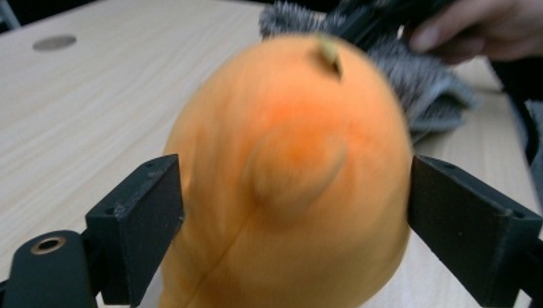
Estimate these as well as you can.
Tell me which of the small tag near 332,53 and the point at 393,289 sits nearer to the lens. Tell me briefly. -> The small tag near 332,53 is closest.
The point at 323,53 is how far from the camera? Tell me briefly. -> Looks like 9.8 cm.
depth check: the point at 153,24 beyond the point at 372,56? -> yes
